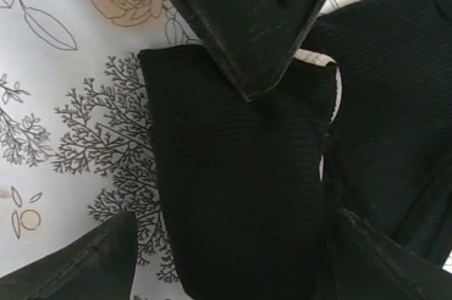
The lateral offset of the black fabric at pixel (424, 55) from the gripper fingertips is 68 mm right.
Counting only the direction the gripper points, the black fabric at pixel (424, 55) is ahead of the jaw tips by 59 mm.
